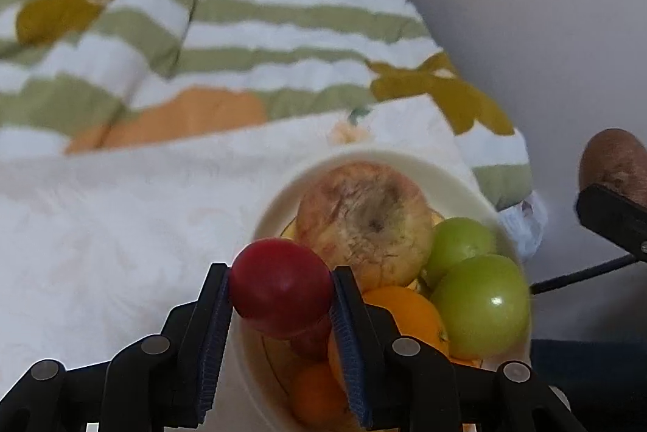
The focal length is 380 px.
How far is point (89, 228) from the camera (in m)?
0.195
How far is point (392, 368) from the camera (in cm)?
7.1
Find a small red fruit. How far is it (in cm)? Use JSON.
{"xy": [278, 291], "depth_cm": 10.2}
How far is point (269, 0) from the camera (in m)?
0.639
